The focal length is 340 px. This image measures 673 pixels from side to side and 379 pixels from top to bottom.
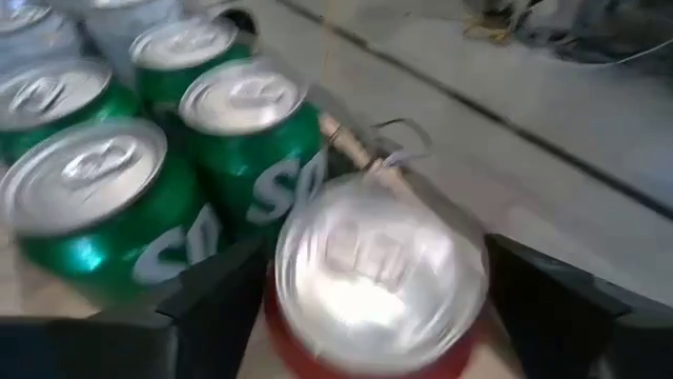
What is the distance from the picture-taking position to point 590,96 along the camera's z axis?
184.3 centimetres

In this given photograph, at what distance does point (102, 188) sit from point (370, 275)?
99 millimetres

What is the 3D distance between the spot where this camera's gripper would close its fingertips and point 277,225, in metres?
0.080

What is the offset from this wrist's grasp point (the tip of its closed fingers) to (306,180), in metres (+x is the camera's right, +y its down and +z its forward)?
(-0.029, -0.024, 0.062)

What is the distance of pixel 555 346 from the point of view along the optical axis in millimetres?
75

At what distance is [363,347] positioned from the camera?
8.0cm

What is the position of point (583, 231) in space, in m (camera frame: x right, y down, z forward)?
(0.907, 0.146, 1.274)

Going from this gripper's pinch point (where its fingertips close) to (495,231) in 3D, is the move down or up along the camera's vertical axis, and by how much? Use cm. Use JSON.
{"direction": "down", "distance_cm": 12.8}

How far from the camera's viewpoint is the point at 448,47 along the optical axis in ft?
7.414

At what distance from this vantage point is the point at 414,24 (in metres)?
2.506

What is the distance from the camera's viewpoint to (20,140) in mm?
144

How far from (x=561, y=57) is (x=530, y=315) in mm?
2557

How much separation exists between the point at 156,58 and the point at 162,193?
9.1cm

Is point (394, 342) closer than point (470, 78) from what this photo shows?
Yes

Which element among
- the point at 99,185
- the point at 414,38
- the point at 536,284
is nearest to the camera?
the point at 536,284

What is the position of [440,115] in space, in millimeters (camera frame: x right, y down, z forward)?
(509, -400, 1777)

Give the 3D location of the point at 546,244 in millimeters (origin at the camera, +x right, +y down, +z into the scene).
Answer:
(746, 192, 1240)

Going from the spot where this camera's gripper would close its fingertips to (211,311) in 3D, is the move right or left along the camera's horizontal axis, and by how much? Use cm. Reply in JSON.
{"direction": "left", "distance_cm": 3.8}

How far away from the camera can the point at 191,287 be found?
6.8 cm

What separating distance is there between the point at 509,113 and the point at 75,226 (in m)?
1.965

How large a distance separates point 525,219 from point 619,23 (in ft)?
6.574

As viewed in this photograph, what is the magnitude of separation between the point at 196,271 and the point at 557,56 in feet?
8.543

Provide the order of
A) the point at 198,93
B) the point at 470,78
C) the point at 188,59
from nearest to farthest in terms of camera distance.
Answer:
the point at 198,93
the point at 188,59
the point at 470,78

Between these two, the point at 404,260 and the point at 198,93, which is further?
the point at 198,93

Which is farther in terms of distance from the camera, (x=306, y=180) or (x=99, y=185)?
(x=306, y=180)

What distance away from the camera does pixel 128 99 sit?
0.554 feet

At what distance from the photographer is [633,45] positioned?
211.7 cm
